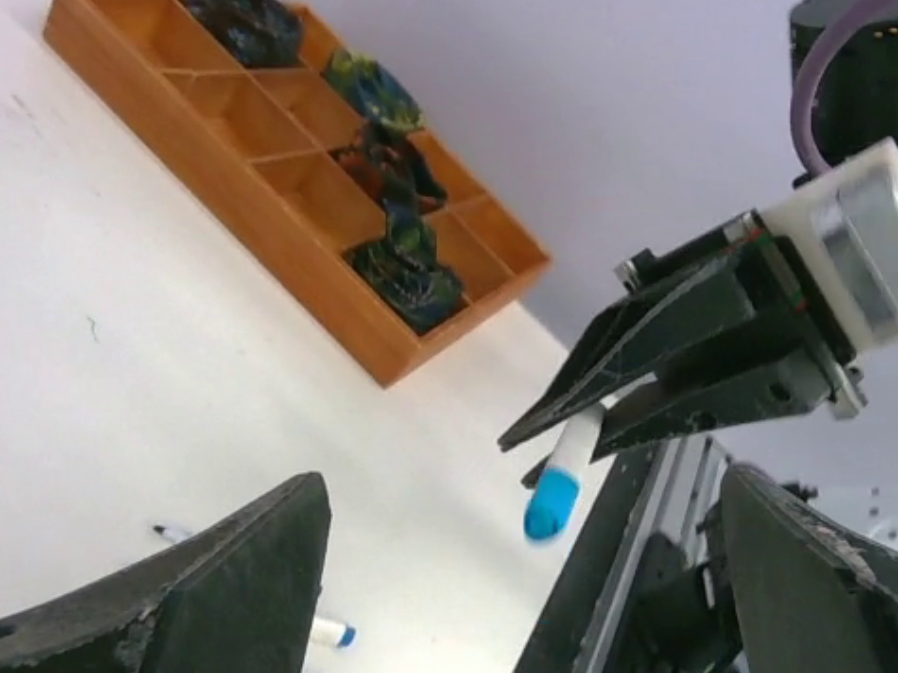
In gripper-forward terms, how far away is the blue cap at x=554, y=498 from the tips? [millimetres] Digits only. 31
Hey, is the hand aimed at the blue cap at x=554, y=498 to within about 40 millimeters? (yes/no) no
